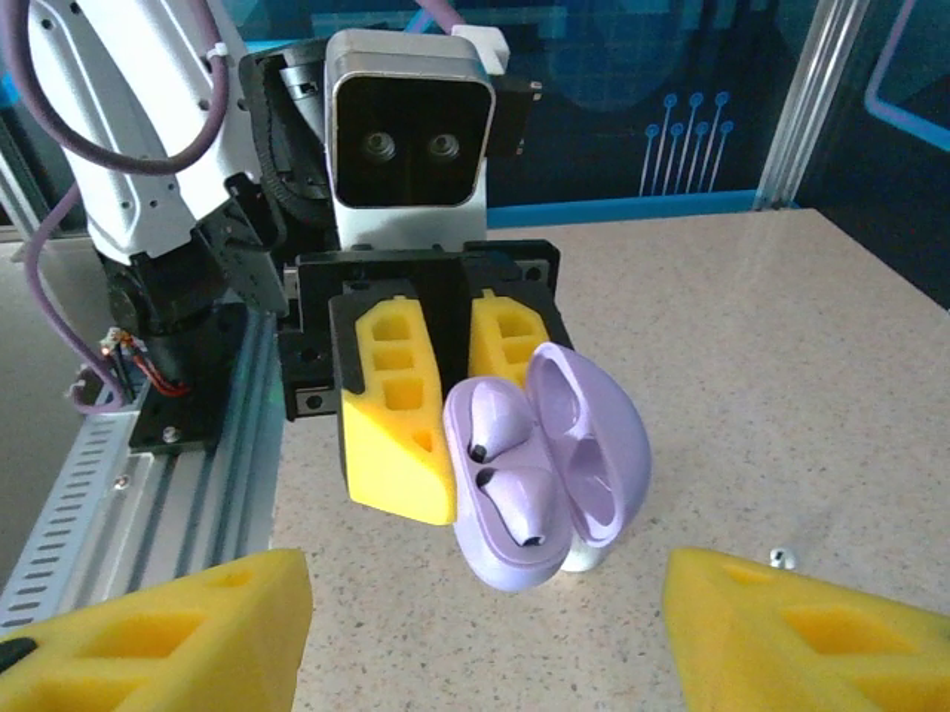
How far is the earbud near 502,422 in front of your fingers, counting only the direction they point? Answer in a sentence.
Answer:
Along the tool axis, the earbud near 502,422 sits beyond the tool tip by 0.042 meters.
How far is the charging case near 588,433 in front of your fingers, counting only the direction they point? Answer in a sentence.
Answer:
Along the tool axis, the charging case sits beyond the tool tip by 0.036 meters.
how much left or right till im lined up with the charging case
Answer in a sentence.
Answer:
In the left-right direction, the charging case is displaced from the claw by 0.022 meters to the right.
Seen from my wrist camera, is the earbud near 502,422 above or below my line, and how far? Answer in a sentence.
Answer:
In the eye-in-hand camera, the up/down gap between the gripper's aim and the earbud near 502,422 is 0.003 meters up.
